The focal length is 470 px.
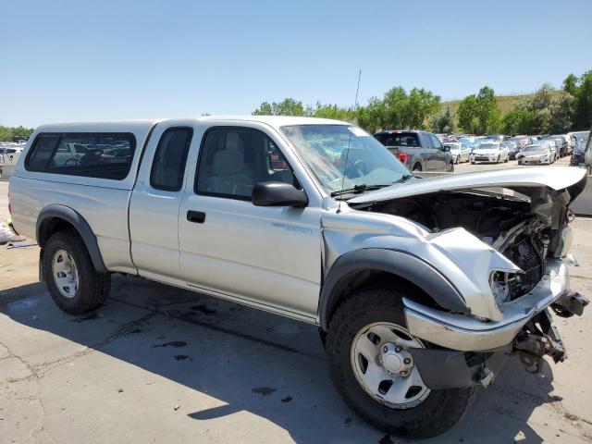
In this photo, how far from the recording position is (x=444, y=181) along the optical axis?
2934 mm

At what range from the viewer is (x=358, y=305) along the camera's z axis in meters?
2.85

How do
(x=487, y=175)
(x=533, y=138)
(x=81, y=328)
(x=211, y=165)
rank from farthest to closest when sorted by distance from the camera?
(x=533, y=138) → (x=81, y=328) → (x=211, y=165) → (x=487, y=175)

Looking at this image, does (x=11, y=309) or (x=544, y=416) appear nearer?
(x=544, y=416)

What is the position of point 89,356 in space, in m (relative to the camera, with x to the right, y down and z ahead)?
(-1.74, 1.13, 3.95)

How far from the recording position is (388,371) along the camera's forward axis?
9.26 ft

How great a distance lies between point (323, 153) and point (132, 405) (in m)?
2.23

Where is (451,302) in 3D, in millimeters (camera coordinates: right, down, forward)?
(813, 422, 2453)

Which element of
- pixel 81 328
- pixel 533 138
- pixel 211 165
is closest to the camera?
pixel 211 165

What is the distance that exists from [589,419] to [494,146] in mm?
33646

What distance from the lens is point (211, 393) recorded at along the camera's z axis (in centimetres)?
335

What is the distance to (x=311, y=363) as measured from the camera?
3.81m

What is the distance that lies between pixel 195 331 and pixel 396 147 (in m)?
12.3

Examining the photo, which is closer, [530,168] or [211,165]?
[530,168]

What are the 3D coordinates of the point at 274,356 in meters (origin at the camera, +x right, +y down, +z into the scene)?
(-0.18, 1.12, 3.93)

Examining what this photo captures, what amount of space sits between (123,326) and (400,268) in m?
3.10

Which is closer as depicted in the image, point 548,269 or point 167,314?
point 548,269

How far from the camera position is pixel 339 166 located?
350cm

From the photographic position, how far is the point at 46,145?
506 centimetres

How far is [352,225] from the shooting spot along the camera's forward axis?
2.92 m

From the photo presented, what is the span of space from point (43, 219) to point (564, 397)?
4.83 metres

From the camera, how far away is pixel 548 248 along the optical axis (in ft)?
11.7

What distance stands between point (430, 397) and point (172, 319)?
289 cm
